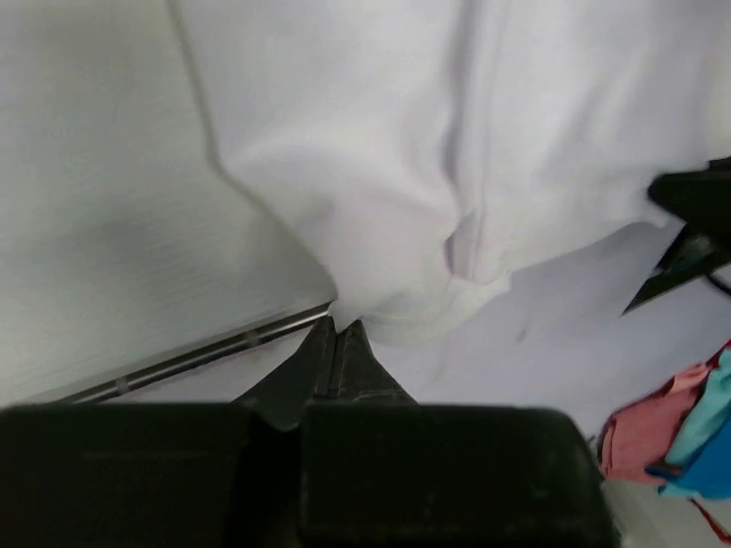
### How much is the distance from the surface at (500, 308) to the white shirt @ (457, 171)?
Approx. 11.2 cm.

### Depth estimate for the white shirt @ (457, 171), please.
Approx. 17.8 cm.

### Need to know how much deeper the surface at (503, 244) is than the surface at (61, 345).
Approx. 6.3 cm.

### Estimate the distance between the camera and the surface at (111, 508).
Approx. 3.0 cm.

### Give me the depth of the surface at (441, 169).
Approx. 17.5 cm.

